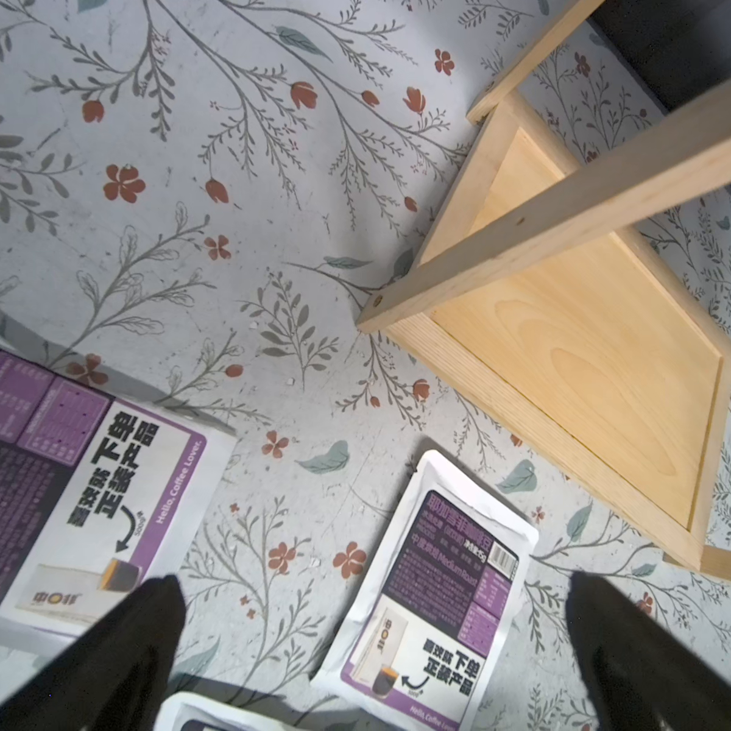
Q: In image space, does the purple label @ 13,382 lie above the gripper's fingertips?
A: Yes.
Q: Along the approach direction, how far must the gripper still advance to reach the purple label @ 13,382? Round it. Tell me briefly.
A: Close to 7 centimetres.
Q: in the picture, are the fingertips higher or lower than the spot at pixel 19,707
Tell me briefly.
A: The fingertips are higher in the picture.
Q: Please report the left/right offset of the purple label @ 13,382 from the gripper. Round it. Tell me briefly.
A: Close to 13 centimetres to the left.
